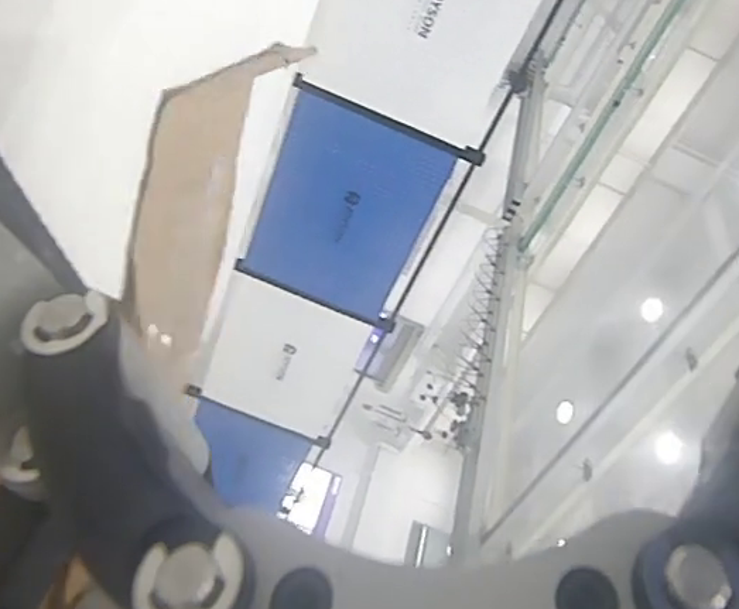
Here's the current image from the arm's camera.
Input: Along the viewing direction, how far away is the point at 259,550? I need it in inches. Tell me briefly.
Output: The point at 259,550 has a depth from the camera of 2.9 inches.
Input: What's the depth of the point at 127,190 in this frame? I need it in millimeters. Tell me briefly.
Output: In camera coordinates, the point at 127,190 has a depth of 339 millimeters.
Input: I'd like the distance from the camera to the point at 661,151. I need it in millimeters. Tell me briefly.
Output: In camera coordinates, the point at 661,151 has a depth of 5676 millimeters.
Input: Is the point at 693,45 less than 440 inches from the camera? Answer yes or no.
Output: yes
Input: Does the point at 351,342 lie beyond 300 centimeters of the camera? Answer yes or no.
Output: yes
